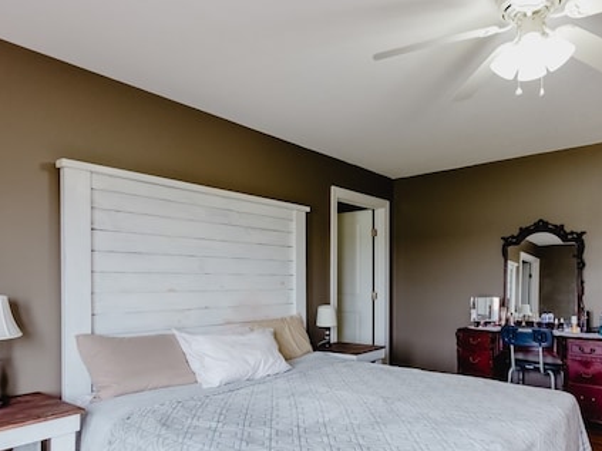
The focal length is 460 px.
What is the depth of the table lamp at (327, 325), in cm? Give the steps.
Edges: (327, 303), (327, 347)
Real size ≈ 39.2 cm
Size in pixels = 347 - 303 = 44 px
Depth = focal length × real size / size in pixels = 460 × 39.2 / 44 = 409.8 cm
